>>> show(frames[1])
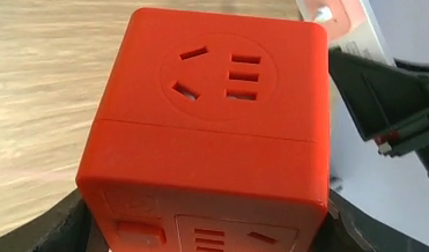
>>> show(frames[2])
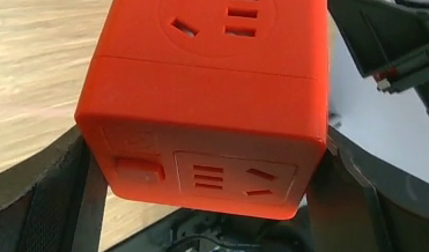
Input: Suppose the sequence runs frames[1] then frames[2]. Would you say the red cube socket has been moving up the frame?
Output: Yes
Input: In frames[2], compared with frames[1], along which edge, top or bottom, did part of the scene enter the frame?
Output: Bottom
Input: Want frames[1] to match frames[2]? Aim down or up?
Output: Down
